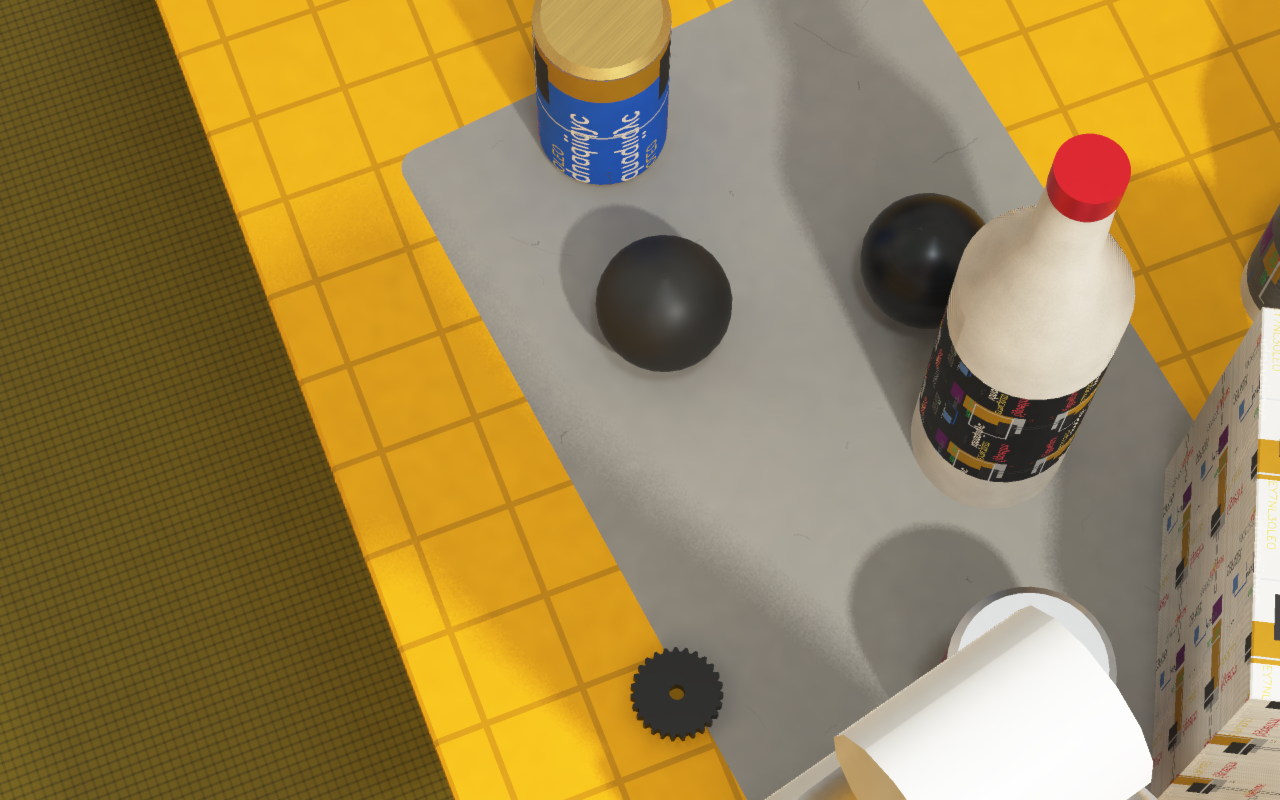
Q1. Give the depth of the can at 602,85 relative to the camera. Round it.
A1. Looks like 1.2 meters.

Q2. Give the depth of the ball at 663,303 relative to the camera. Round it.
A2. Looks like 1.2 meters.

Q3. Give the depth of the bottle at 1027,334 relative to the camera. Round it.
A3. Looks like 1.1 meters.

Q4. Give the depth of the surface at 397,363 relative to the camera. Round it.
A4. Looks like 1.3 meters.

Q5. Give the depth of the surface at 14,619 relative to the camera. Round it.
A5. Looks like 2.2 meters.

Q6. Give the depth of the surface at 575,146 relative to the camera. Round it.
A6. Looks like 1.3 meters.

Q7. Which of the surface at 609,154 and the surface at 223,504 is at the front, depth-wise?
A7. That's the surface at 609,154.

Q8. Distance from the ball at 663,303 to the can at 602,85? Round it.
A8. ~0.1 meters

